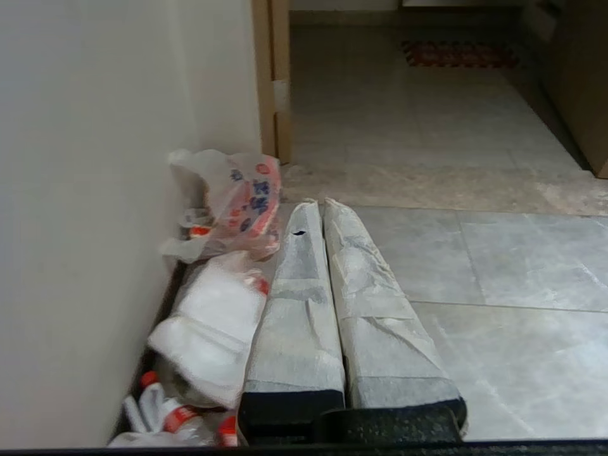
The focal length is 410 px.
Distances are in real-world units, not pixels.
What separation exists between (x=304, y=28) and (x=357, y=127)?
52.16 inches

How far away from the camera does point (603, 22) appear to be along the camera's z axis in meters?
1.510

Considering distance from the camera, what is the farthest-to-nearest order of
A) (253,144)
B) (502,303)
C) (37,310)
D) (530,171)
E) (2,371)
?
1. (530,171)
2. (253,144)
3. (502,303)
4. (37,310)
5. (2,371)

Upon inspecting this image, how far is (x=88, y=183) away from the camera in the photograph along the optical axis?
62.5 centimetres

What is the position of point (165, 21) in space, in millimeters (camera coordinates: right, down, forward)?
(-302, -452, 892)

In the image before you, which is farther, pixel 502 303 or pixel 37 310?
pixel 502 303

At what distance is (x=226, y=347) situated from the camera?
78.9cm

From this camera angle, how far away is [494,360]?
913mm

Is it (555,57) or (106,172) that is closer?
(106,172)

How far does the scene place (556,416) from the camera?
2.699 feet

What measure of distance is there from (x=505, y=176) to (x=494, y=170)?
0.046 meters

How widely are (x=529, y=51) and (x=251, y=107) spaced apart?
6.290 ft

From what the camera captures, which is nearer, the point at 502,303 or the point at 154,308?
the point at 154,308

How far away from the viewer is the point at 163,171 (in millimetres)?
927

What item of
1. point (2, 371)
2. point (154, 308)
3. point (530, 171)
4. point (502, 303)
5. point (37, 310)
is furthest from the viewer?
point (530, 171)

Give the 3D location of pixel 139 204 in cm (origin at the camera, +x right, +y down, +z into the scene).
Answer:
(-32.7, -4.7, 80.5)

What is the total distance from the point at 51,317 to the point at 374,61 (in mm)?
2115

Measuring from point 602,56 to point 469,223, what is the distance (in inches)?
32.79

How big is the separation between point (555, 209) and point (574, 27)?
922 millimetres

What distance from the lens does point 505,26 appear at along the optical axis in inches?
102.96

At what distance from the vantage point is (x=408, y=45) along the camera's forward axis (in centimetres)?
243.5

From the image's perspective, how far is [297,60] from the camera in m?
2.246

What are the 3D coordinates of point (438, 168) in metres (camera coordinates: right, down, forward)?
(0.467, -0.206, 1.465)
